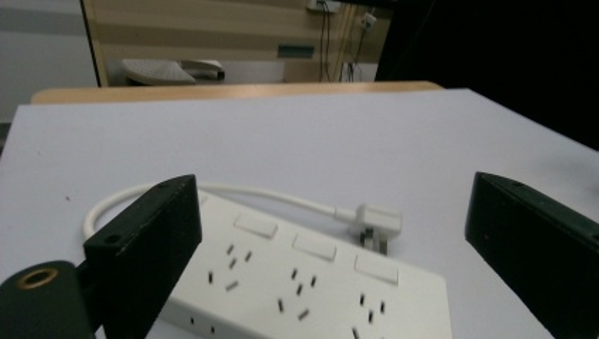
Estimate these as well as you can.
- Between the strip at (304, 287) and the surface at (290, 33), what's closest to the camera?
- Should be the strip at (304, 287).
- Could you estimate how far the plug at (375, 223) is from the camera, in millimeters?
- Maybe 235 millimeters.
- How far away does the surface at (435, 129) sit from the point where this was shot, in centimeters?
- 48.1 centimeters or so.
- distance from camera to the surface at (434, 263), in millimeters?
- Looks like 254 millimeters.
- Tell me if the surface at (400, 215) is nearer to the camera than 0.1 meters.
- no
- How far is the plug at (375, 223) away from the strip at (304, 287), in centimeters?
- Around 7.9 centimeters.
